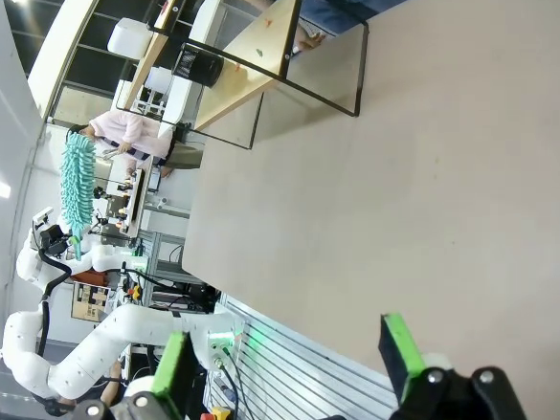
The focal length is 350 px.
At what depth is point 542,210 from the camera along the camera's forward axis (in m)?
0.278

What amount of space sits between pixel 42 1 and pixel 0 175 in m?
3.337

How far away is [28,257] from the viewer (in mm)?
910

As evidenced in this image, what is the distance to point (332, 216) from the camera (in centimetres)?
56.4

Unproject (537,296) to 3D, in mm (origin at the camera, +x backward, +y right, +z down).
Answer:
(-264, 253, 81)

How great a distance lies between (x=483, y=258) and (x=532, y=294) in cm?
7.1

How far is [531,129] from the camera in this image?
298 millimetres

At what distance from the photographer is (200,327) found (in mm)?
991

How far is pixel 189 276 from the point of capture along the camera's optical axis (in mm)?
2438

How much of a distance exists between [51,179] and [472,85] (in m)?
6.203

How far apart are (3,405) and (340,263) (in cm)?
448.9

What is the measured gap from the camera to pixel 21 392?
9.919ft

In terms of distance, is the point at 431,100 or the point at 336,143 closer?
the point at 431,100

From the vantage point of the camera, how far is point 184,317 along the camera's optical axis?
99.4 cm

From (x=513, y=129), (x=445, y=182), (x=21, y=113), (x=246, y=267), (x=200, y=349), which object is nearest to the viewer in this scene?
(x=513, y=129)

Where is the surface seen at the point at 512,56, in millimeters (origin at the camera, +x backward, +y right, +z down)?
(-324, 284, -190)

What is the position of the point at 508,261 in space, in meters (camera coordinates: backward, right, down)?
(-0.300, 0.237, 0.051)

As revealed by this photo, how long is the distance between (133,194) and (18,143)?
320.4 centimetres

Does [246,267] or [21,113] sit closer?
[246,267]

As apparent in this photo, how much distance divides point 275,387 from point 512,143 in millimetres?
781

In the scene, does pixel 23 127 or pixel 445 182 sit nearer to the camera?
pixel 445 182

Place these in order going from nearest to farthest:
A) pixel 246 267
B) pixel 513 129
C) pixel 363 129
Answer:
pixel 513 129 → pixel 363 129 → pixel 246 267

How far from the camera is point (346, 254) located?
51.6 centimetres
